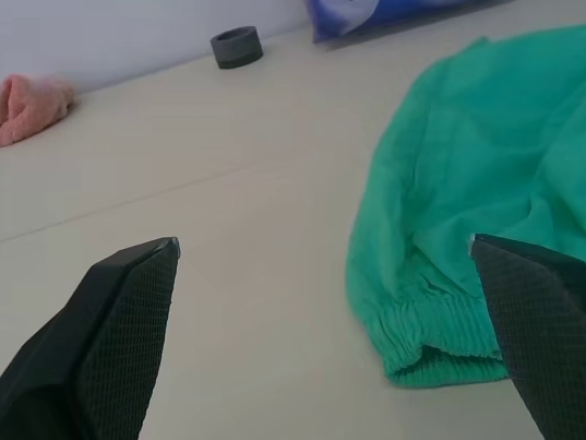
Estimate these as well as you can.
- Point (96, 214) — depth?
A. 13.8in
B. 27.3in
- A. 13.8in
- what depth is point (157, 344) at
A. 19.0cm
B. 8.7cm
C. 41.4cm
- B. 8.7cm
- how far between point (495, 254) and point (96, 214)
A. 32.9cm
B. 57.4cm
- A. 32.9cm
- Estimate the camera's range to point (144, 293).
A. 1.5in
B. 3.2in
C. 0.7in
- B. 3.2in
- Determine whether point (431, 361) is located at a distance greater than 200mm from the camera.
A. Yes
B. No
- B. No
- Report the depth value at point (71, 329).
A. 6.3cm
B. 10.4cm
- A. 6.3cm
